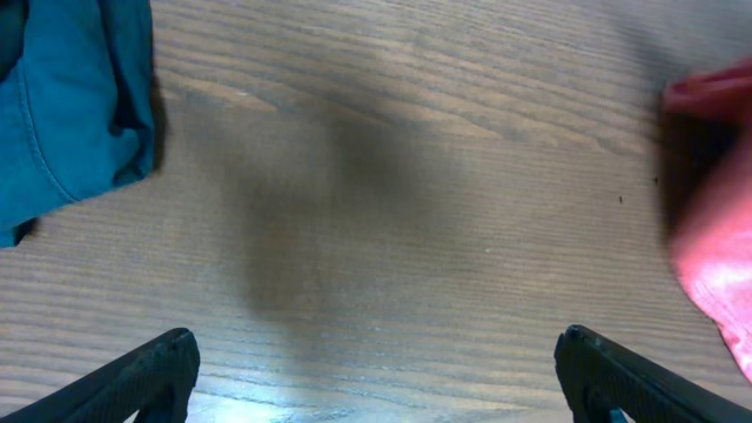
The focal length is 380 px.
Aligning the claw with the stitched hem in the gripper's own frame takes 16 centimetres left and 2 centimetres up.
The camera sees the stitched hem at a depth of 18 centimetres.
